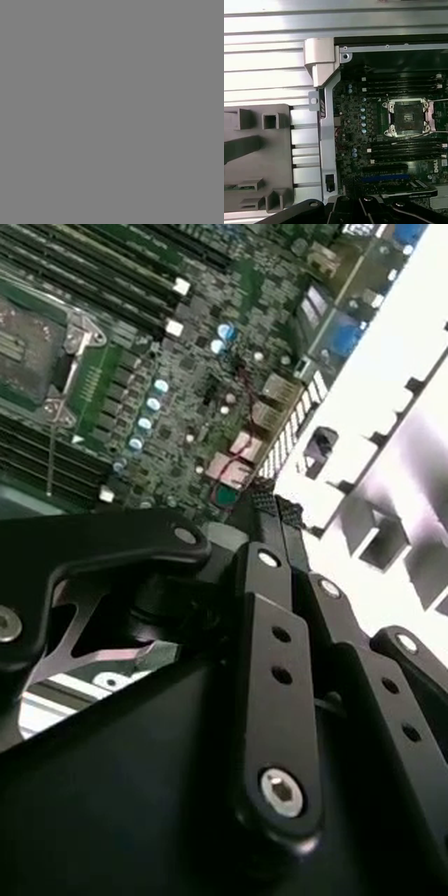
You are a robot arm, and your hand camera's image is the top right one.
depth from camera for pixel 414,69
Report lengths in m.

0.355 m

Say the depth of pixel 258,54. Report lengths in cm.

38.6 cm

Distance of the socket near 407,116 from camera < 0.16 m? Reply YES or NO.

NO

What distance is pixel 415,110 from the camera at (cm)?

36.1 cm

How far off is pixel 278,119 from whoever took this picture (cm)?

33.7 cm

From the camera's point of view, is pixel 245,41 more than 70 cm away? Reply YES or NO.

NO

